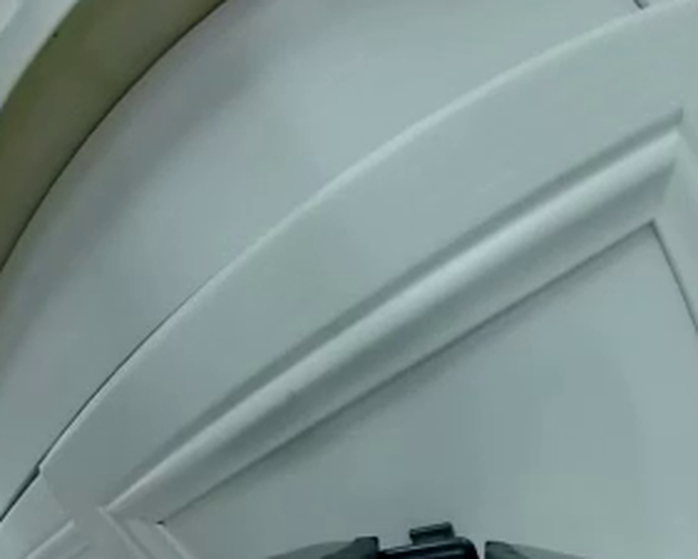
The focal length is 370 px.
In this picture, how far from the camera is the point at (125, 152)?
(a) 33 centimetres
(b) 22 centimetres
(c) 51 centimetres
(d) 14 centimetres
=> d
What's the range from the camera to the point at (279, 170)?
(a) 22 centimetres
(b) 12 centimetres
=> b
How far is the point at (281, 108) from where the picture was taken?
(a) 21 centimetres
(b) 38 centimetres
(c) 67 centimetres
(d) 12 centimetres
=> d
